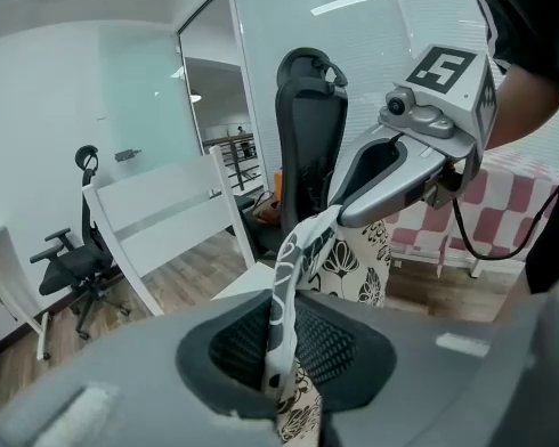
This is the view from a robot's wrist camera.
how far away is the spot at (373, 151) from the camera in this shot ~0.160 m
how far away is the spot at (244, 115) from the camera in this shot ~2.500 m
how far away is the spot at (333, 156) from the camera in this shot ~0.792 m
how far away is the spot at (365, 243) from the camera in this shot ~0.168 m
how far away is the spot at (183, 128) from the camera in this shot ~1.552 m
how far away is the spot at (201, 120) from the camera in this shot ~1.925 m
